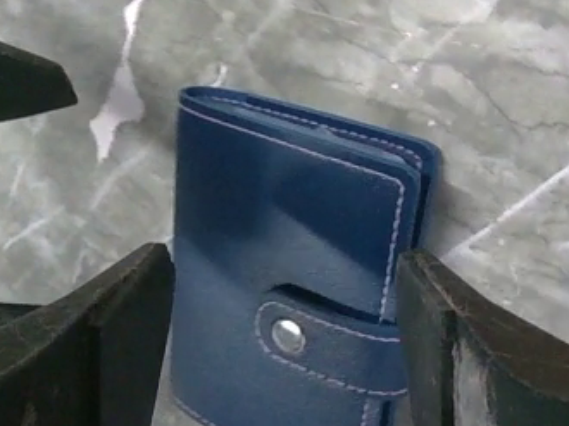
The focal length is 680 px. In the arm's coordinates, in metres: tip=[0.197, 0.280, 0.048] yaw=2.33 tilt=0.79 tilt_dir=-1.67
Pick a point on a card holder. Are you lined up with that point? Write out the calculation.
Card holder: pixel (302, 204)
Going straight down, the gripper lands at: (336, 225)
Gap right in the image: about -0.009 m
Gap up in the image: about 0.003 m
Image right, in the arm's axes = (cos(yaw), sin(yaw)) = (cos(2.33), sin(2.33)) = (-0.688, 0.725)
Image up, in the arm's axes = (-sin(yaw), cos(yaw)) = (-0.725, -0.688)
Move = gap right * image right + gap up * image up = -0.009 * (-0.688, 0.725) + 0.003 * (-0.725, -0.688) = (0.004, -0.009) m
Goal = tip + move = (0.197, 0.280) + (0.004, -0.009) = (0.201, 0.271) m
Distance to move = sqrt(0.004^2 + (-0.009)^2) = 0.010 m
Lined up (within 0.02 m)? 0.010 < 0.02, so yes
